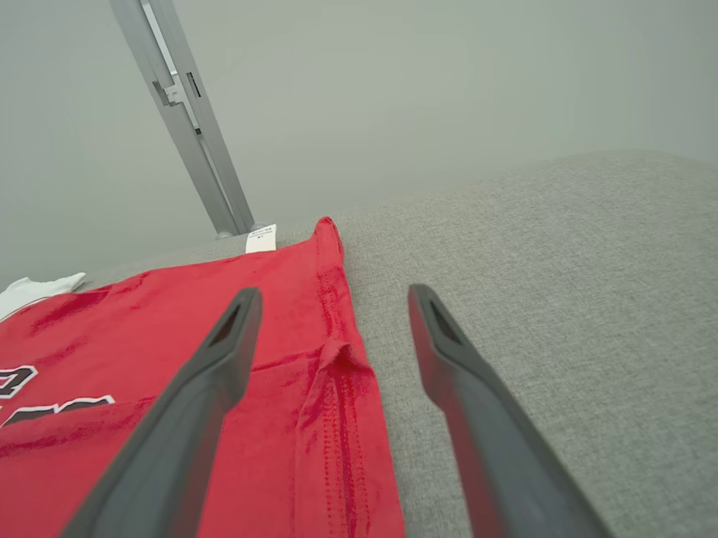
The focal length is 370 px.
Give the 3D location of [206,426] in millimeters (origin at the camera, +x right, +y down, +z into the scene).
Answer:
(-29, 30, 68)

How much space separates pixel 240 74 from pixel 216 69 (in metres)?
0.035

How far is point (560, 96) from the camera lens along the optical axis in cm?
60.9

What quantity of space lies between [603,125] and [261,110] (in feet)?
1.848

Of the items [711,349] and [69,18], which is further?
[69,18]

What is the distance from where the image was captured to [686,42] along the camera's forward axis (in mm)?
587

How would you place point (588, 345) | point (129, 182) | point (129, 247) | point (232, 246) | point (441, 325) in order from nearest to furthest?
1. point (441, 325)
2. point (588, 345)
3. point (232, 246)
4. point (129, 182)
5. point (129, 247)

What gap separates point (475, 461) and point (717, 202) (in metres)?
0.323

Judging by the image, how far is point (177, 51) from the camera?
496mm

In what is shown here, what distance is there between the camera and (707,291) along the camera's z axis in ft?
0.680

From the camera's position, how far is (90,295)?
0.286 meters

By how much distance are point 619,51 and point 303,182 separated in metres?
0.525

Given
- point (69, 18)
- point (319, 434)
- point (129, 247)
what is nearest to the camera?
point (319, 434)

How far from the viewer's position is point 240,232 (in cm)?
67.0

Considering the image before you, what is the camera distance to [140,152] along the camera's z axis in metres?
0.561

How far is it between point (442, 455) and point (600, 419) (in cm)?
6.7

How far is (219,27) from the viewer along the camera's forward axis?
1.601ft

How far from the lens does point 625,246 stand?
24.6 cm

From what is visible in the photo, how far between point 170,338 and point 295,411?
112 mm

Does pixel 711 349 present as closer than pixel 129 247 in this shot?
Yes

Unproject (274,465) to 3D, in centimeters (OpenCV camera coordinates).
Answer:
(-3.6, 8.5, 15.5)

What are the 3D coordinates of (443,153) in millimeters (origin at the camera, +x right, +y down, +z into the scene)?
(142, -194, 638)

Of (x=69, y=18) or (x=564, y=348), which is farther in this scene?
(x=69, y=18)
